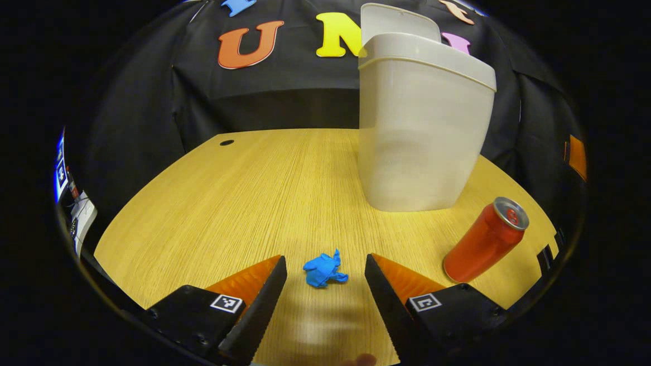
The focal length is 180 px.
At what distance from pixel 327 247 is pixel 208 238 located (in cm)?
15.6

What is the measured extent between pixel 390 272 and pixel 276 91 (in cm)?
65.3

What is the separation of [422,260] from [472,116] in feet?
0.668

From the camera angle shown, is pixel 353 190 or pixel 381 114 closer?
pixel 381 114

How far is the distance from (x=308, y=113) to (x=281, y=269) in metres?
0.575

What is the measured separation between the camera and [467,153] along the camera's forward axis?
0.573 feet

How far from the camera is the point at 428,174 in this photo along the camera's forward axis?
0.198 metres

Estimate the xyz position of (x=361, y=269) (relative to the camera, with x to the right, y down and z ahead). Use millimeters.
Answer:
(37, 102, 162)

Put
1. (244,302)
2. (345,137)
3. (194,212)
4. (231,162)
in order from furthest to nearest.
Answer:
(345,137), (231,162), (194,212), (244,302)

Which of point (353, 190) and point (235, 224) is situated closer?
point (235, 224)

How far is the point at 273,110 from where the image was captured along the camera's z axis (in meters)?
0.577

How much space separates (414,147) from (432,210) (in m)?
0.126

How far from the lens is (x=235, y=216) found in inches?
8.86

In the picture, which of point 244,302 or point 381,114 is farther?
point 381,114

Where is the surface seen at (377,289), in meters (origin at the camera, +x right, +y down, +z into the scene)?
(0.036, 0.086, 0.102)

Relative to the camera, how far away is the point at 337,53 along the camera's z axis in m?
0.475

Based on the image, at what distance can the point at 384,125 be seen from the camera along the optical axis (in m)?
0.173

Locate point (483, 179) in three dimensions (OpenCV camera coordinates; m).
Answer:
(0.391, -0.012, 0.314)

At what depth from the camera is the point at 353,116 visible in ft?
1.866

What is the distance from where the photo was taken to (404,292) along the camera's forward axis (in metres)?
0.078

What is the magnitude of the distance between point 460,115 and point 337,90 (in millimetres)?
476

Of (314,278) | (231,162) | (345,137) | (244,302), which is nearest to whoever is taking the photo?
(244,302)

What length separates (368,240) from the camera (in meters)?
0.195
